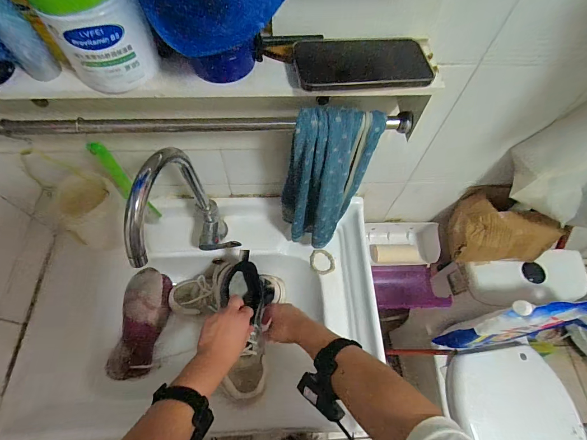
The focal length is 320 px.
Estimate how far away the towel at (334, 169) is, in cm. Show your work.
Opposite edges: (344, 108), (314, 248)
True size across the view ≈ 25.1 cm
Size in the image = √((344 - 314)² + (248 - 108)²) = 143 px
Distance = focal length × true size / size in the image = 320 × 25.1 / 143 = 56.2 cm
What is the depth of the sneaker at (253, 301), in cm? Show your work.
Opposite edges: (244, 249), (244, 400)
True size across the view ≈ 30.0 cm
Size in the image = 400 - 249 = 151 px
Distance = focal length × true size / size in the image = 320 × 30.0 / 151 = 63.6 cm
